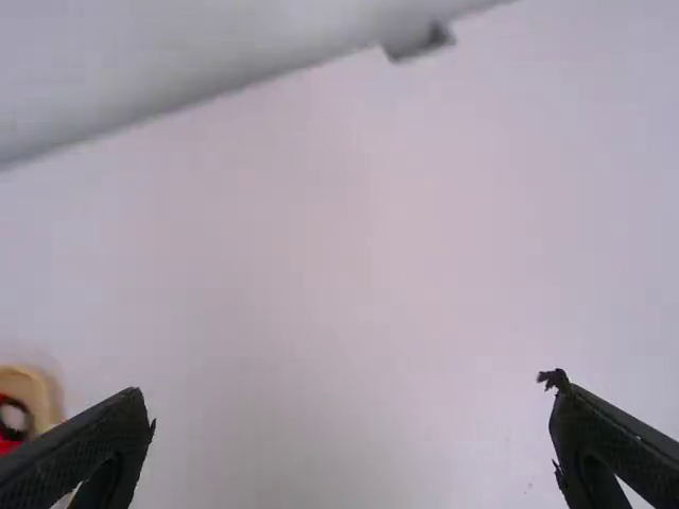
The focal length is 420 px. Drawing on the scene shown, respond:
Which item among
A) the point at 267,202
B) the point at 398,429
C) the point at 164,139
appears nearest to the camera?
the point at 398,429

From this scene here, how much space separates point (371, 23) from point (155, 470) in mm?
402

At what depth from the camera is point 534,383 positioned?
0.808 ft

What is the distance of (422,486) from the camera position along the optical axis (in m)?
0.226

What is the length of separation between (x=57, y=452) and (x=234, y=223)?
23.9 cm

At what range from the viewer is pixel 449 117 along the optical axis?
329 mm

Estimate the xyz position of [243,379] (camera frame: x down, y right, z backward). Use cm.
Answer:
(7.3, -6.4, -25.2)

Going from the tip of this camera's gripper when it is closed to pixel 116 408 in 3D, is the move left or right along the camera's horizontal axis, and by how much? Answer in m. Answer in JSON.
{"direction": "left", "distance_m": 0.047}

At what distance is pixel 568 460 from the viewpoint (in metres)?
0.088

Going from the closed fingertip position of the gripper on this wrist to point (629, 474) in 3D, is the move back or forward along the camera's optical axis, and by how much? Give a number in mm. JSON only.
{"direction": "back", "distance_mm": 26}

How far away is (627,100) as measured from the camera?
33.1cm

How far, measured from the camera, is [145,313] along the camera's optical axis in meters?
0.270

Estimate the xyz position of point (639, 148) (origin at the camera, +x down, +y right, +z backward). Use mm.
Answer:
(-83, 221, -312)

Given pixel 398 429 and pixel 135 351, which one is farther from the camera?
pixel 135 351

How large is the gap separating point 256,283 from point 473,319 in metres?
0.143

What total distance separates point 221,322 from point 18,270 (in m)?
0.152

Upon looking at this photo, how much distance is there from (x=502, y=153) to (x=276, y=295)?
0.199 metres

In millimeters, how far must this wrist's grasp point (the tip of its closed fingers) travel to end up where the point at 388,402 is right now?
160

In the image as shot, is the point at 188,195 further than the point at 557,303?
Yes

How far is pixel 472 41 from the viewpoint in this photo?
1.190ft

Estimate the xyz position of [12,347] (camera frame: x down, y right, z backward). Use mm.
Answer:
(57, -216, -263)

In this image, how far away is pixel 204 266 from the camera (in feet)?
0.927

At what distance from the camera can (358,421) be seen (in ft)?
0.789

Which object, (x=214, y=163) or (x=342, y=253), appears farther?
(x=214, y=163)

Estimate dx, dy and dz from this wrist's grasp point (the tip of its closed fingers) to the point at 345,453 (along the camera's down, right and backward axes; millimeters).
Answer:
(76, -2, -139)

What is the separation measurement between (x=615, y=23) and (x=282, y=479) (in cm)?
45.3

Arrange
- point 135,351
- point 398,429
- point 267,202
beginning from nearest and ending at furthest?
1. point 398,429
2. point 135,351
3. point 267,202
